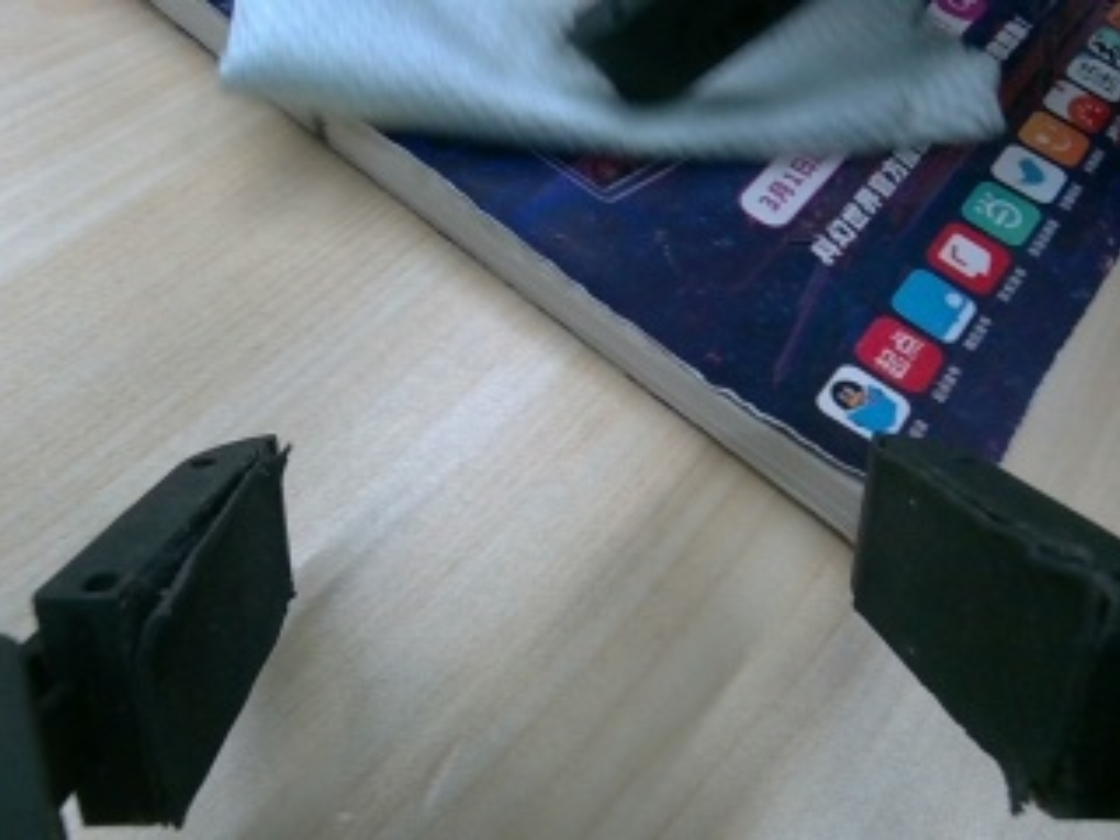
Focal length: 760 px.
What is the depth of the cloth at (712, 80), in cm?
14.8
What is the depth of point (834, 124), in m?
0.147
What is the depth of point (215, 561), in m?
0.071
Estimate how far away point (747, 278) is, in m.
0.133
